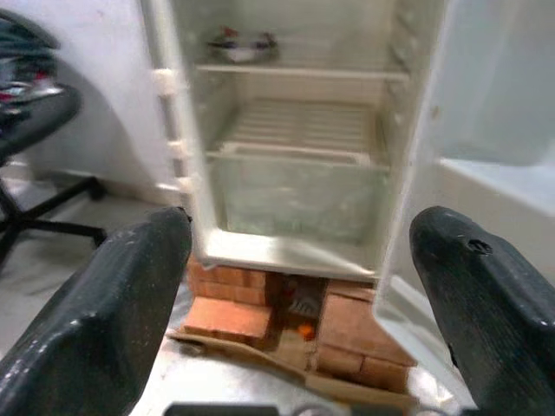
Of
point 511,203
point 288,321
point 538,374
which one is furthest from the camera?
point 288,321

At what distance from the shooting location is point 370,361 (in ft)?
2.508

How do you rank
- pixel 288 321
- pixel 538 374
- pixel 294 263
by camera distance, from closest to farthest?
pixel 538 374 → pixel 294 263 → pixel 288 321

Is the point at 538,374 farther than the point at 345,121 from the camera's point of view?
No

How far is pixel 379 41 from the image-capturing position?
32.19 inches

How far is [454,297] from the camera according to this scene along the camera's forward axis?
0.079m

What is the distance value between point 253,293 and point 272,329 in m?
0.119

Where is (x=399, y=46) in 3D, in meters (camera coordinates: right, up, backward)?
(0.245, 0.330, -0.709)

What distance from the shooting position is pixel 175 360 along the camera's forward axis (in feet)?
2.924

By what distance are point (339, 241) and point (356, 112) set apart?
12.74 inches

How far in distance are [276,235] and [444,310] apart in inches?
31.59

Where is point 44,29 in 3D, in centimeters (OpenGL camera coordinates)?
(-71.7, 54.9, -106.5)

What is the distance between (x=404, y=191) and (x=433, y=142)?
0.253 ft

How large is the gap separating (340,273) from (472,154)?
1.461ft

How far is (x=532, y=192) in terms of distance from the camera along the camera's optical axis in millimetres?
373

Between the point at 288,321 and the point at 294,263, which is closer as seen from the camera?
the point at 294,263

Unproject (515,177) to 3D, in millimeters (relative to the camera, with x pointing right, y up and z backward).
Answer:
(270, 35, -396)

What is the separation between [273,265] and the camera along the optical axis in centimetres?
82.5

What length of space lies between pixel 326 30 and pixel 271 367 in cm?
83.1

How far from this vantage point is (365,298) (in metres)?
0.803

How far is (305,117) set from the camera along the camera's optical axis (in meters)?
0.850

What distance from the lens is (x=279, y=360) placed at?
83.7 cm

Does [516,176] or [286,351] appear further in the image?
[286,351]
